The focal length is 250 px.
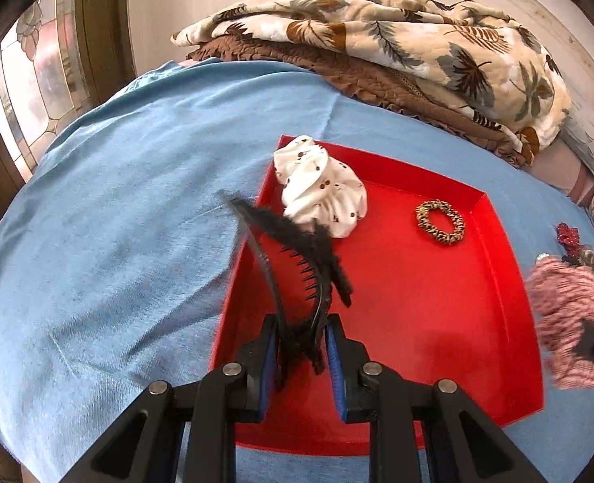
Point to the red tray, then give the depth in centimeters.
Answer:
(425, 309), 15.9 centimeters

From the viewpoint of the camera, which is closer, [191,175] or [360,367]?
[360,367]

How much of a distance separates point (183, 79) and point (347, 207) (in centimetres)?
41.0

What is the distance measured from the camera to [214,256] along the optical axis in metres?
0.169

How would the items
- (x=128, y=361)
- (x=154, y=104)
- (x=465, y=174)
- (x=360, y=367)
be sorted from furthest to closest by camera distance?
(x=154, y=104), (x=465, y=174), (x=128, y=361), (x=360, y=367)

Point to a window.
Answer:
[35,76]

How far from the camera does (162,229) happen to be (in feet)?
0.587

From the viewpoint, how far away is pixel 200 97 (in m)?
0.345

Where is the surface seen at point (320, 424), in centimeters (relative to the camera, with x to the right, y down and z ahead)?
(1.3, 10.1, 10.9)

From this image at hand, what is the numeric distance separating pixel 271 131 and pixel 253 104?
0.321 ft

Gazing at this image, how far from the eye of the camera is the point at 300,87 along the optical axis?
0.382m

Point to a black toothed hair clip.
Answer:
(301,253)

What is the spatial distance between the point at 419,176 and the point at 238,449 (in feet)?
0.884

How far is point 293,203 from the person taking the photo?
0.166 meters

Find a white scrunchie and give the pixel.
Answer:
(325,189)

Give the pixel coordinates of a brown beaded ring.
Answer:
(440, 222)

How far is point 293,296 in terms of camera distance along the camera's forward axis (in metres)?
0.157

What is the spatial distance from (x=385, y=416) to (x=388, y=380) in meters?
0.016

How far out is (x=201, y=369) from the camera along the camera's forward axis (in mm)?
121

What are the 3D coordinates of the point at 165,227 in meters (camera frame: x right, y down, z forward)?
(-0.106, -0.013, 0.180)

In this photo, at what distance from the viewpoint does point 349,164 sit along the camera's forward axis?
0.746ft

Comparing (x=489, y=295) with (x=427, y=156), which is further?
(x=427, y=156)
